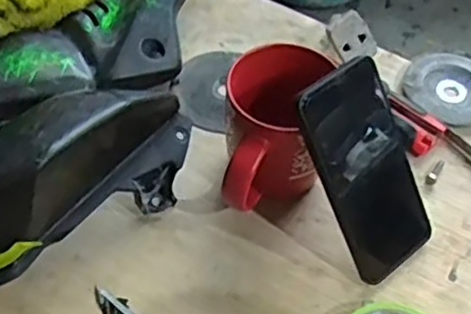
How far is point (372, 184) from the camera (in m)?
0.479
